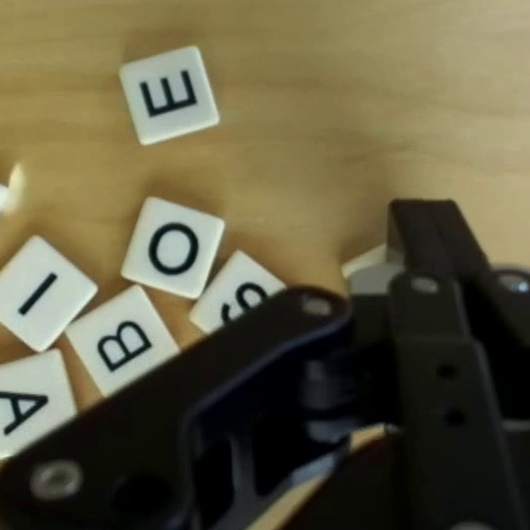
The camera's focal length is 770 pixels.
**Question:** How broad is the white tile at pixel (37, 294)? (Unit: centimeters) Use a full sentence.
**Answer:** For the white tile at pixel (37, 294), the width is 1.8cm.

